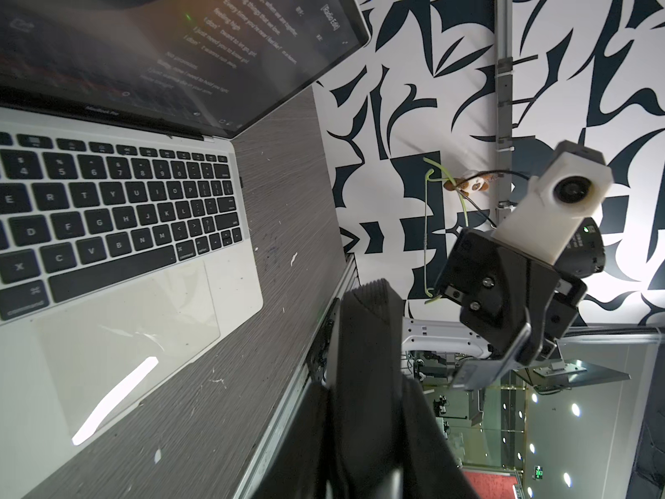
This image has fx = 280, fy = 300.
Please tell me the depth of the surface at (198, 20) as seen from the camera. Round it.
18 centimeters.
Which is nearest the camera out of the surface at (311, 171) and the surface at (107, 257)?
The surface at (107, 257).
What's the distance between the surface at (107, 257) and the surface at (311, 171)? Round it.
46 centimeters.
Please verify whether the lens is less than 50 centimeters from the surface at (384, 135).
No.
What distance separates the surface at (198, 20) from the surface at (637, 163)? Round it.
92 centimeters.
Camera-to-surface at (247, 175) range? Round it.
41 centimeters.
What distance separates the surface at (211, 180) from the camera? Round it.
34 centimeters.
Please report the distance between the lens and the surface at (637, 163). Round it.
60 centimeters.
